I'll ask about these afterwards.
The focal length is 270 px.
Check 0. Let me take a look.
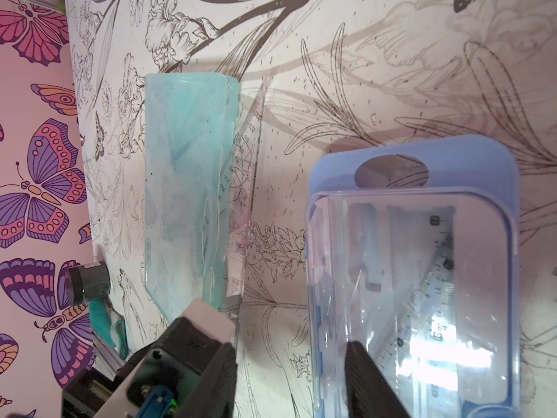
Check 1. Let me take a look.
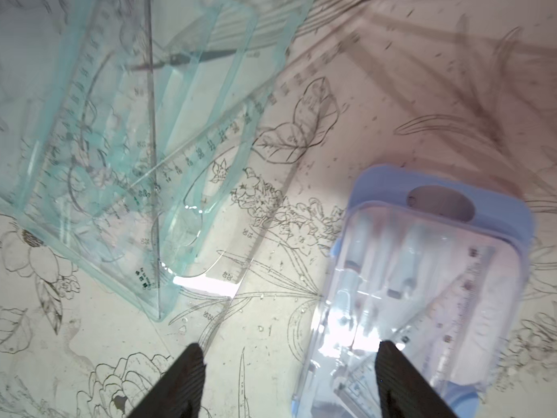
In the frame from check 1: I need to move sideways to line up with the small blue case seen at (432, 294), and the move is 9 cm right.
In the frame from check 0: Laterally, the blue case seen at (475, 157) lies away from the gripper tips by 8 cm right.
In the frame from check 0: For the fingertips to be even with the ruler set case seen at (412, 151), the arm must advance 7 cm.
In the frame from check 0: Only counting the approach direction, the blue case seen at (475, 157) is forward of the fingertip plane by 5 cm.
